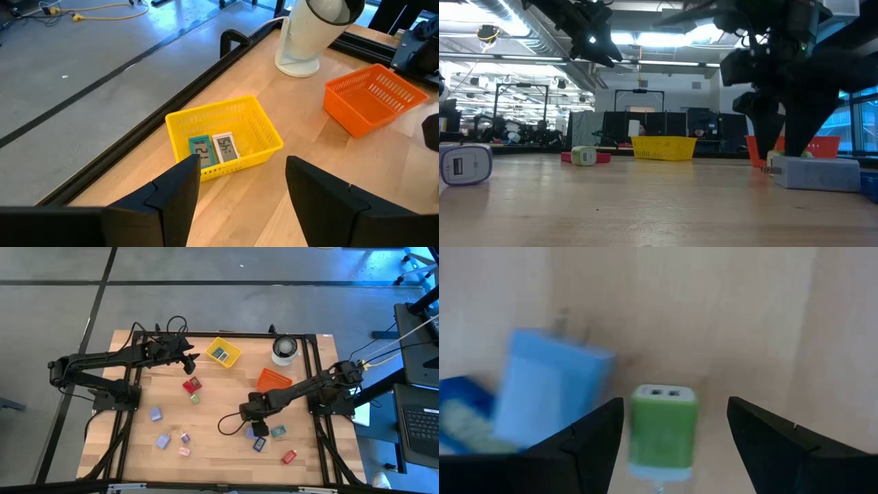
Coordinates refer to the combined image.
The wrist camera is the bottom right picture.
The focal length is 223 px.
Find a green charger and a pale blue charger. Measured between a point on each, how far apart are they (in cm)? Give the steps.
Green charger: at (662, 431), depth ≈ 9.8 cm
Pale blue charger: at (545, 395), depth ≈ 10.3 cm
Difference across the image ≈ 5.6 cm
Depth difference = 10.3 − 9.8 = 0.5 cm
Distance = √(difference across the image² + depth difference²) = √(5.6² + 0.5²) = 5.6 cm
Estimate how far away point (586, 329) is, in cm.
12.4
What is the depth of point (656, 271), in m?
0.118
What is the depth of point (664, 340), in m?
0.124
